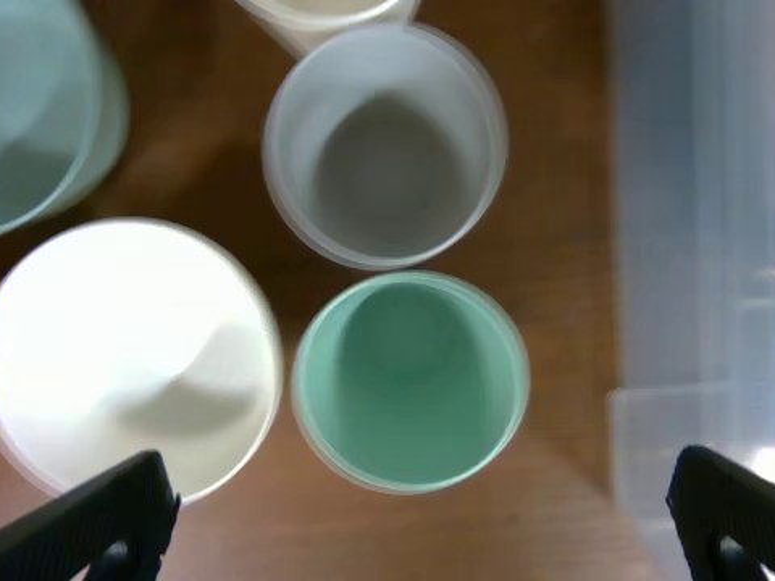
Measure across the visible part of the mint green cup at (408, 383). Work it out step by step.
Physical size ~ 7.9 cm
Edge pixels: (328, 463), (492, 300)
Size in pixels = sqrt((492 - 328)**2 + (463 - 300)**2) = 231 px
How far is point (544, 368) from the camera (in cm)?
26.7
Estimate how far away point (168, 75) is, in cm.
24.6
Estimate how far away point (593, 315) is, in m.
0.266
